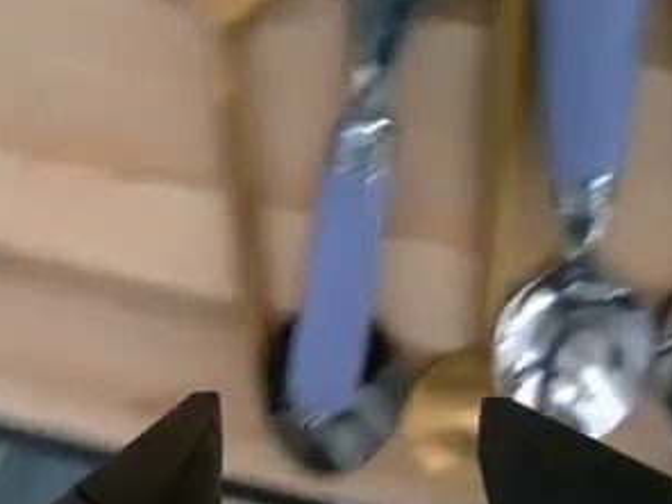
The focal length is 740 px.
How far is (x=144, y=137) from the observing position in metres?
0.162

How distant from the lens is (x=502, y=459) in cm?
9.5

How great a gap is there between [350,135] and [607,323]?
7.2 cm

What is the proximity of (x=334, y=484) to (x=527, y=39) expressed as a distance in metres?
0.177

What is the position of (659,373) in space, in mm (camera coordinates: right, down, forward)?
(75, 28, 172)

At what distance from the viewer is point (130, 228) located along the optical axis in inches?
7.21

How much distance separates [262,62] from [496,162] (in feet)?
0.164

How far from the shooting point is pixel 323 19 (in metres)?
0.136

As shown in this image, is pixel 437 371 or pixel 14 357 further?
pixel 14 357

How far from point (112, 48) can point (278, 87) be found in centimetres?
3.5

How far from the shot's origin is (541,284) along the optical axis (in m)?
0.164

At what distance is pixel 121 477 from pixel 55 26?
10.6 cm

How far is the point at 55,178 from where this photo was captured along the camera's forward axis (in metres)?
0.176

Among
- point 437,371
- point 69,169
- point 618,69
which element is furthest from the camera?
point 437,371

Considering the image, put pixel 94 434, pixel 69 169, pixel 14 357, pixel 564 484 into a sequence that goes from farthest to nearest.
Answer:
pixel 94 434
pixel 14 357
pixel 69 169
pixel 564 484

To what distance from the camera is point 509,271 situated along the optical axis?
0.547ft

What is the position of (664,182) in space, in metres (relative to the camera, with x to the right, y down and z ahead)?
(0.063, -0.013, 0.146)

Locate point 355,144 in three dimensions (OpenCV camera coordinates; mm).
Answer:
(4, -21, 146)

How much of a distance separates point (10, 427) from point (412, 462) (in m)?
0.152

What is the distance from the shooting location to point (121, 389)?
23.9 centimetres

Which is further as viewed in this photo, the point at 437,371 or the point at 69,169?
the point at 437,371

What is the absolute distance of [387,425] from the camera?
0.206m
